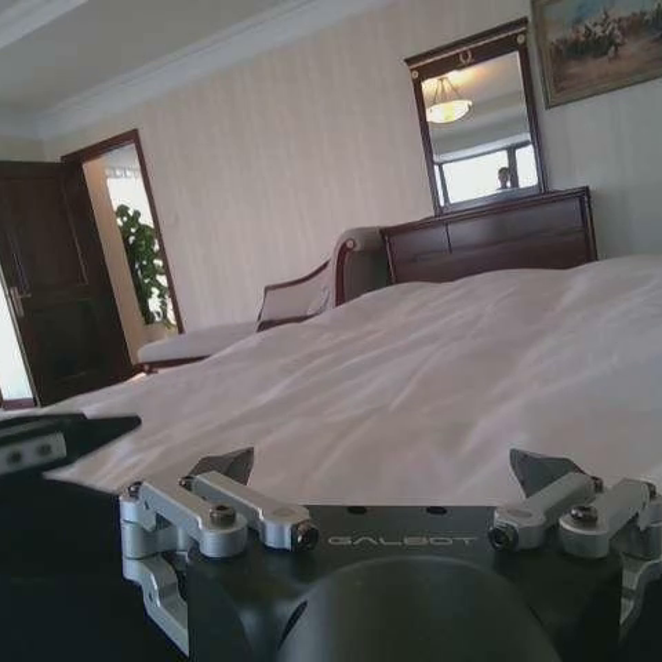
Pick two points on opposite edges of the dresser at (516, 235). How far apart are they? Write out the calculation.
True span ≈ 112.5 cm
Opposite edges: (388, 253), (593, 225)
Apparent span = √((593 - 388)² + (253 - 225)²) = 207 px
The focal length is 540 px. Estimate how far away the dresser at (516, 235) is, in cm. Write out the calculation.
Depth = focal length · true span / apparent span = 540 · 112.5 / 207 = 293.5 cm
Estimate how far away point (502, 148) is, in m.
3.272
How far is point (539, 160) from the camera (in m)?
3.190
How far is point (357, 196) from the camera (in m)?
3.732
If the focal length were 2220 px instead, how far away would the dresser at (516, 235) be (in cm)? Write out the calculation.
Depth = focal length · true span / apparent span = 2220 · 112.5 / 207 = 1206.5 cm
